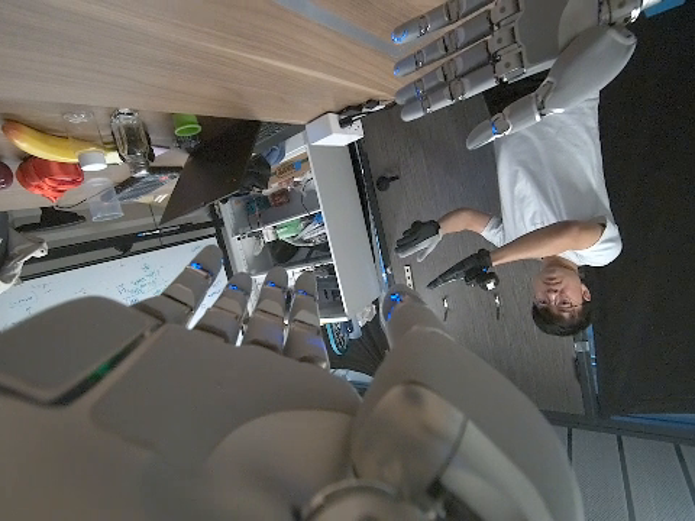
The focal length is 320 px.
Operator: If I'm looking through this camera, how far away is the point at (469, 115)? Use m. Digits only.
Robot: 1.54
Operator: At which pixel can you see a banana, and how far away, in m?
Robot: (45, 142), 0.49 metres
